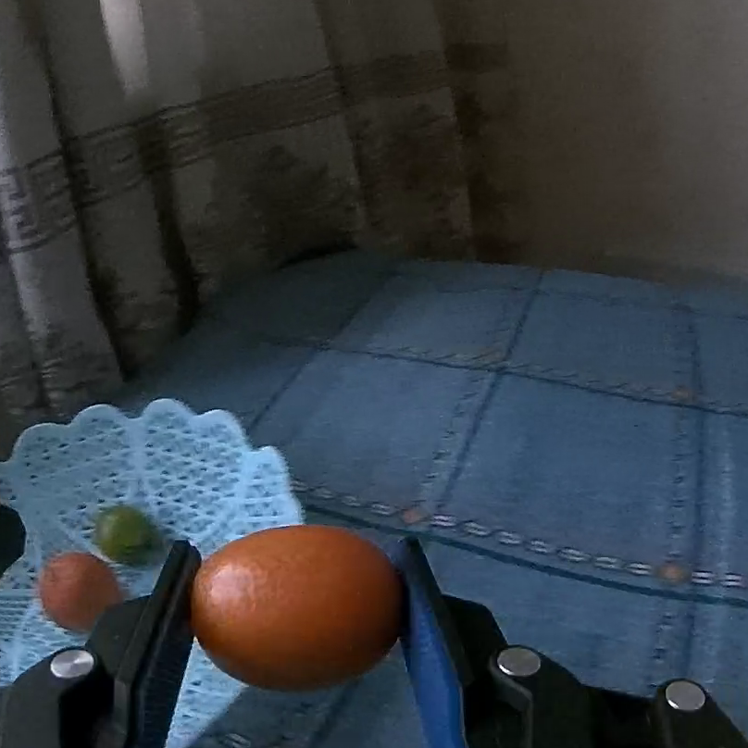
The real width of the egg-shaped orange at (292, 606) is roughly 1.5 in.
